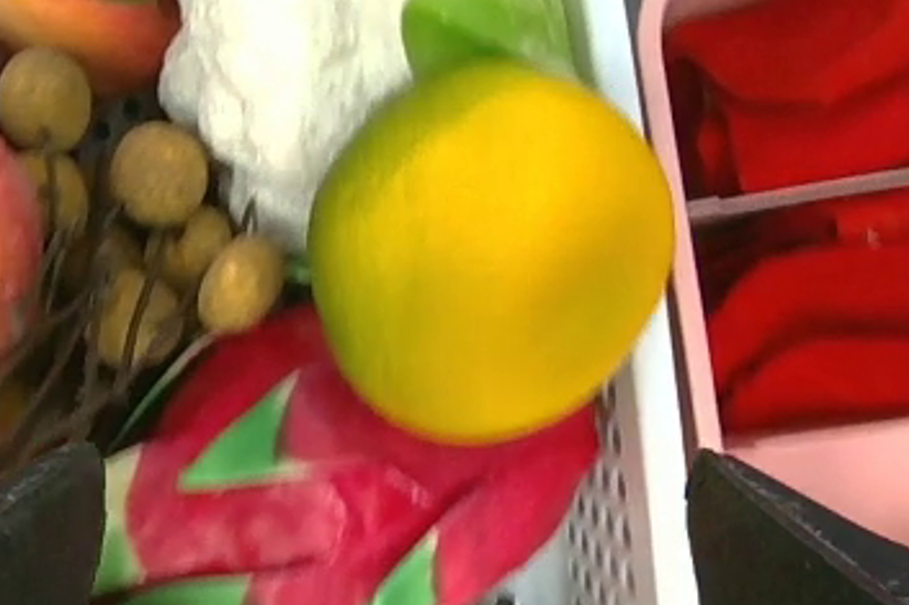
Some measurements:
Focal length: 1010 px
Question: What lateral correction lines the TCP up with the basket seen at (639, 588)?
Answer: I'd say 57 millimetres right.

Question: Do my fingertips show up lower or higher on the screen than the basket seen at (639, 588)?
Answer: The fingertips are higher in the picture.

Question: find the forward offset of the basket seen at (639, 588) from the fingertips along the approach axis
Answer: It's 29 millimetres.

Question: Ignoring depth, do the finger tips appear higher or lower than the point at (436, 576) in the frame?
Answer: In the frame, the finger tips appear higher than the point at (436, 576).

